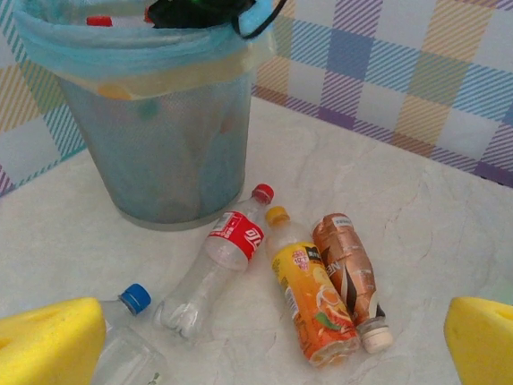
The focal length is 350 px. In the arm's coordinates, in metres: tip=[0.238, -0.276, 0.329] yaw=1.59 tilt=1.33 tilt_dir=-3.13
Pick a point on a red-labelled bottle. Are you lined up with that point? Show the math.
Red-labelled bottle: at (231, 239)
Spot straight below the gripper: below the image
Error right in the image ≈ -0.040 m
Error up in the image ≈ 0.234 m
Image right, in the arm's axes = (cos(yaw), sin(yaw)) = (cos(1.59), sin(1.59)) = (-0.019, 1.000)
Image up, in the arm's axes = (-sin(yaw), cos(yaw)) = (-1.000, -0.019)
Move = error right * image right + error up * image up = -0.040 * (-0.019, 1.000) + 0.234 * (-1.000, -0.019) = (-0.233, -0.044) m
New position = tip + move = (0.238, -0.276) + (-0.233, -0.044) = (0.005, -0.320) m
Distance to move = sqrt((-0.233)^2 + (-0.044)^2) = 0.237 m
Lined up (within 0.02 m)? 0.237 >= 0.02, so no
